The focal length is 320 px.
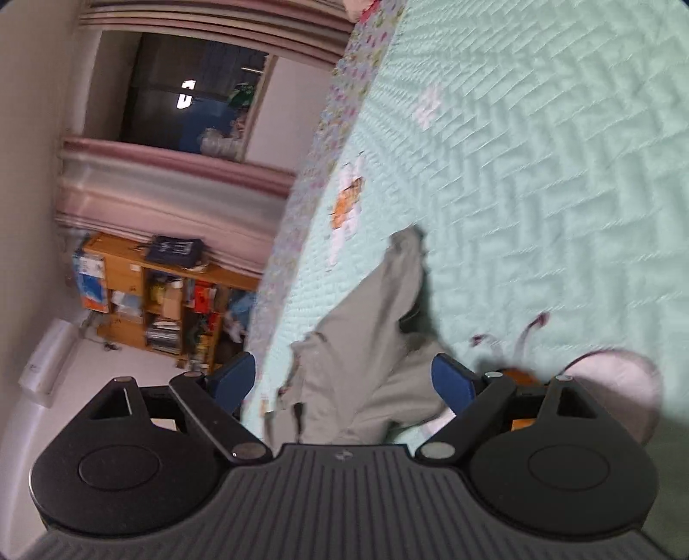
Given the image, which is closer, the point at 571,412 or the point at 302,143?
the point at 571,412

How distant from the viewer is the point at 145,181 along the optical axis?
77.26 inches

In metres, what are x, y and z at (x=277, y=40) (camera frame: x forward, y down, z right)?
(1.577, -1.496, -0.417)

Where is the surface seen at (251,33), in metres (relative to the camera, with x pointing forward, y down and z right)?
(1.522, -1.540, -0.585)

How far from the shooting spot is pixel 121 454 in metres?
0.05

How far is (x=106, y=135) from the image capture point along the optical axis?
210.6 centimetres

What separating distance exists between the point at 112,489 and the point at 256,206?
89.61 inches

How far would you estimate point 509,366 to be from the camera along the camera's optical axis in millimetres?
135

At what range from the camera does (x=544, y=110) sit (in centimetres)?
12.6

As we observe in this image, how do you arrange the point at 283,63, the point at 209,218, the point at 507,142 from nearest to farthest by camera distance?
the point at 507,142 < the point at 283,63 < the point at 209,218

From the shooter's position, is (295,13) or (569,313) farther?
(295,13)

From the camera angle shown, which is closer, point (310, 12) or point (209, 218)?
point (310, 12)

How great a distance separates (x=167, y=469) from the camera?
4.7cm

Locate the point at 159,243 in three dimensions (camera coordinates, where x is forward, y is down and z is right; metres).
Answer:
(2.133, -0.273, -1.389)

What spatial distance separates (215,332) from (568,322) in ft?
8.05

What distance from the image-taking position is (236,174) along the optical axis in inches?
81.42

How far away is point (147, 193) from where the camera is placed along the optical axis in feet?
6.57

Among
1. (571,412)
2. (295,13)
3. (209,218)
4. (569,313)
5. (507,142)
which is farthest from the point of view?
(209,218)

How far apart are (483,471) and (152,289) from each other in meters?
2.71

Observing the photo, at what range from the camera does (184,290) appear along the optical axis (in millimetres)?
2209

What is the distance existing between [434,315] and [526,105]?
0.464ft

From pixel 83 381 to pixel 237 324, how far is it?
151.3cm

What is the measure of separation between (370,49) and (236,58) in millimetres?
2456
